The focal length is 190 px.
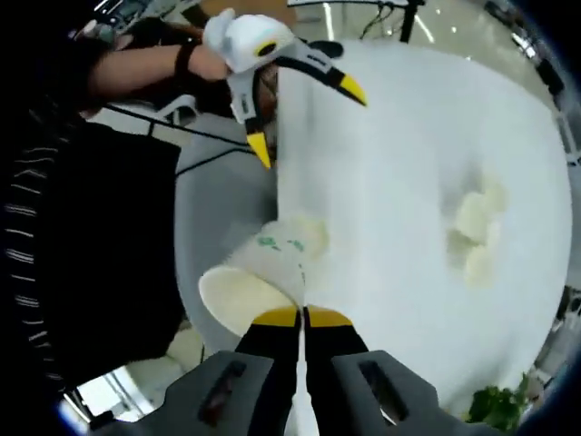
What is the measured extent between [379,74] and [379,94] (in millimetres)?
63

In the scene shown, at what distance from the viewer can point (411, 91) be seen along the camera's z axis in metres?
0.297

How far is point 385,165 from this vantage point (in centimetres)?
31.8

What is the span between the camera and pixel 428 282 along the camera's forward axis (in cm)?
29.9

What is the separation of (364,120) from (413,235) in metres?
0.238

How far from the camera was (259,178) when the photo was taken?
1.164 ft

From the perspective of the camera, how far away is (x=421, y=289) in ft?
0.990

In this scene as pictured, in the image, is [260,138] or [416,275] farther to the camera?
[416,275]

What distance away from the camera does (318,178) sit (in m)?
0.345

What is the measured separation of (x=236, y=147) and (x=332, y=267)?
27.4 centimetres

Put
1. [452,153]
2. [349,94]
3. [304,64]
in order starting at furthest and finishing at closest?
[452,153] > [349,94] > [304,64]

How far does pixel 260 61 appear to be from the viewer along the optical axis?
0.498 feet

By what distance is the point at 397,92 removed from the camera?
12.02 inches

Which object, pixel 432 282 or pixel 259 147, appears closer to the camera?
pixel 259 147

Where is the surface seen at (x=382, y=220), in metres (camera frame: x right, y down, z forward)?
(0.148, -0.001, 0.320)

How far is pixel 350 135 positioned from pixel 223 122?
23.1 cm

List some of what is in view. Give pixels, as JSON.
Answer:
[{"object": "table cup", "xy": [307, 232]}]

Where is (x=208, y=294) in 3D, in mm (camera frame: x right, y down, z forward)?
(-60, 49, 111)
